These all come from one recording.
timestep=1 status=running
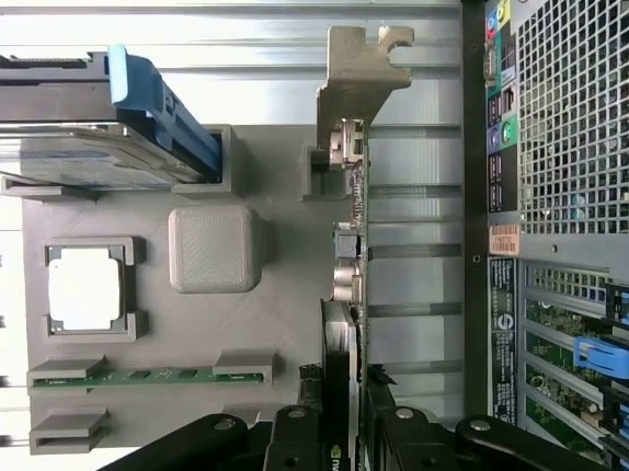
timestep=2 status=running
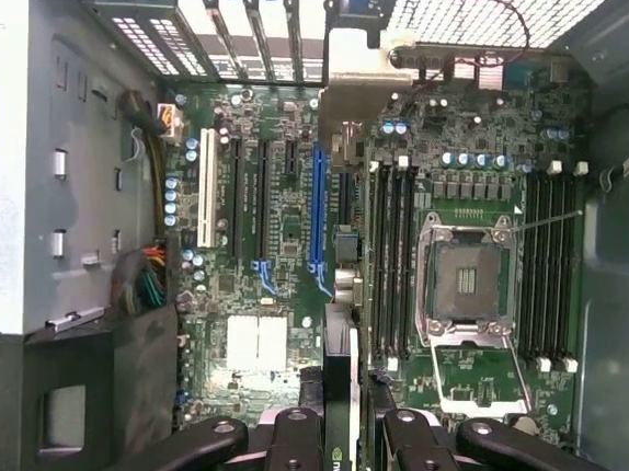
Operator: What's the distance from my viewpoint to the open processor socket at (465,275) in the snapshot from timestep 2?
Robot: 32.8 centimeters.
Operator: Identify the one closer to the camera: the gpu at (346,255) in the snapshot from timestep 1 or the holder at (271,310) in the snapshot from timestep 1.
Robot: The gpu.
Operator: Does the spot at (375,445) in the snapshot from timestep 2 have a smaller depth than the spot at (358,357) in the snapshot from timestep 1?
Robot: Yes.
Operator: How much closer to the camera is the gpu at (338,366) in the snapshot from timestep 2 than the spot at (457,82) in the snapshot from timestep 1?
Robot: 16.1 centimeters.
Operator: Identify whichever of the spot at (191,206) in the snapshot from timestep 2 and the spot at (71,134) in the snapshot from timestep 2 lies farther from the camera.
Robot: The spot at (191,206) in the snapshot from timestep 2.
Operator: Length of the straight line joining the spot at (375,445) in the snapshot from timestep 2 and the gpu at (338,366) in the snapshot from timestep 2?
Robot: 2.5 centimeters.
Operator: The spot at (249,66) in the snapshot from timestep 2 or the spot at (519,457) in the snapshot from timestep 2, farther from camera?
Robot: The spot at (249,66) in the snapshot from timestep 2.
